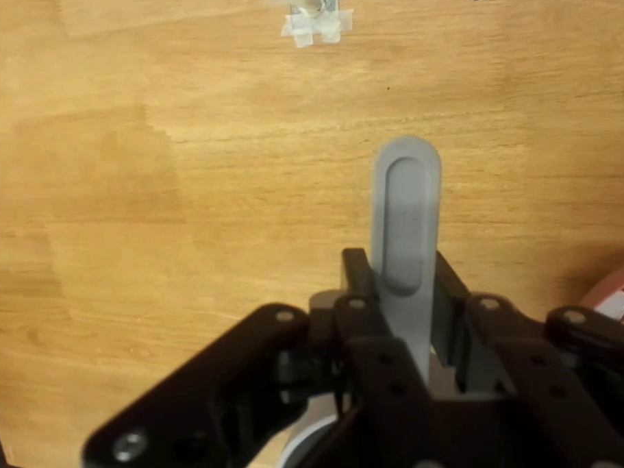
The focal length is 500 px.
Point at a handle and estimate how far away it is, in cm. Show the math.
Position in the image: (407, 214)
Endpoints: (370, 257), (436, 260)
Size in the image = √((436 − 370)² + (260 − 257)²) = 66 px
Physical size ≈ 1.9 cm
Distance = focal length × physical size / size in the image = 500 × 1.9 / 66 = 14.4 cm
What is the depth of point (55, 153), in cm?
43.6
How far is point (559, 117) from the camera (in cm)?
30.1
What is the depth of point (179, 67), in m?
0.373
